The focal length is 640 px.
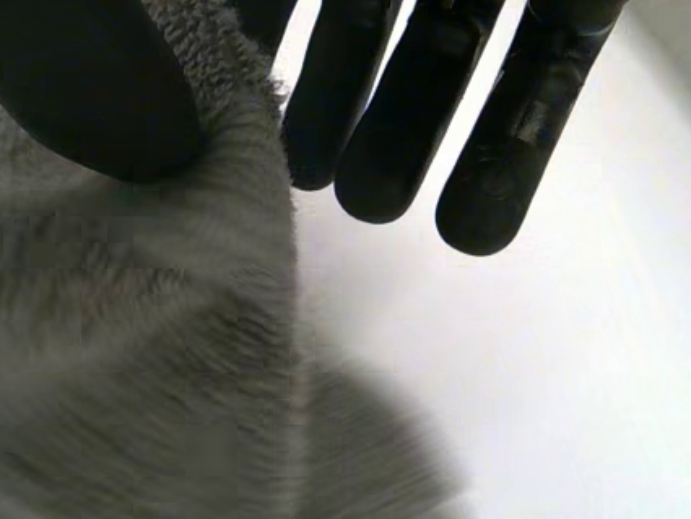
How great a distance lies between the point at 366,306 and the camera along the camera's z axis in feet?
1.089

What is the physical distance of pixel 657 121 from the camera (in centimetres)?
57.9

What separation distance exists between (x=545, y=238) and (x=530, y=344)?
8.6 centimetres

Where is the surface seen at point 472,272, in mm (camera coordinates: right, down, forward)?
(72, 7, 377)

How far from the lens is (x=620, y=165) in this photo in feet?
1.693

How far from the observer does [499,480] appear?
0.314 m

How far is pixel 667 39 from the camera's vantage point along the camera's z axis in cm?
59.1

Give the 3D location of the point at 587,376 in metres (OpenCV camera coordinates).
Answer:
(0.138, 0.067, 0.383)

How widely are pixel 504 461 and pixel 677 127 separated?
1.319ft

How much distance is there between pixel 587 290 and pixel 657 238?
4.32 inches

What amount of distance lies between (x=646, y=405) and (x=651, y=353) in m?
0.043

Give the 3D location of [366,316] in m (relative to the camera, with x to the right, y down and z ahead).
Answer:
(0.010, 0.029, 0.330)

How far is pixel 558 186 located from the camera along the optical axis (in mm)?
462

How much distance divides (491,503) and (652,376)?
0.166 metres

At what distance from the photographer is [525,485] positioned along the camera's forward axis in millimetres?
320

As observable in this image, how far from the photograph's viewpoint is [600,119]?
53.3cm

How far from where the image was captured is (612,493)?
0.344 m

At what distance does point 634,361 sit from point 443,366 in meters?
0.147
